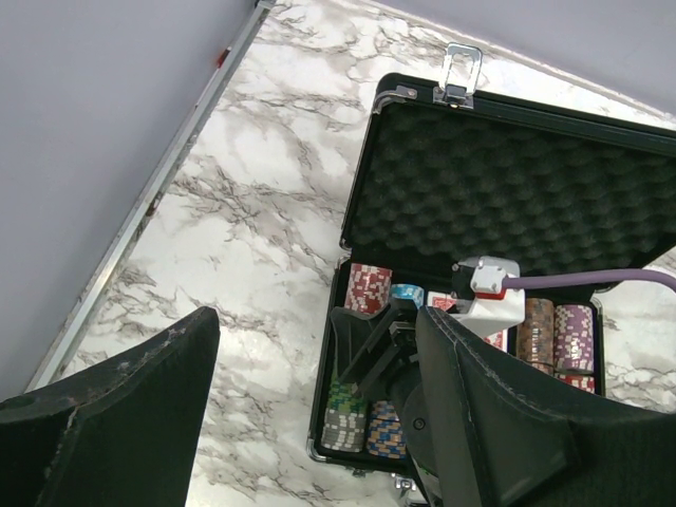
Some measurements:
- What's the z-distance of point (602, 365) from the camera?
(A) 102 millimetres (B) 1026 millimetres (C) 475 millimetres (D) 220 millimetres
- C
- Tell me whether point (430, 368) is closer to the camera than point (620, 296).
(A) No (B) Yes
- B
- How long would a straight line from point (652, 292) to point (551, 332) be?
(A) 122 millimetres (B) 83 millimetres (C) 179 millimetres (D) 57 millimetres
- C
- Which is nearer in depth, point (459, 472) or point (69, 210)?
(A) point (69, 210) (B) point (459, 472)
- B
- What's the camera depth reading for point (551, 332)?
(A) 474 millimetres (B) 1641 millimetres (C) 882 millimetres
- A
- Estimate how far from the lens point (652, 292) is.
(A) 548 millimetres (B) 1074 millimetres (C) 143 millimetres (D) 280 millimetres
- A
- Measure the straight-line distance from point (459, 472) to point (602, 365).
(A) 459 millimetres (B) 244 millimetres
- A
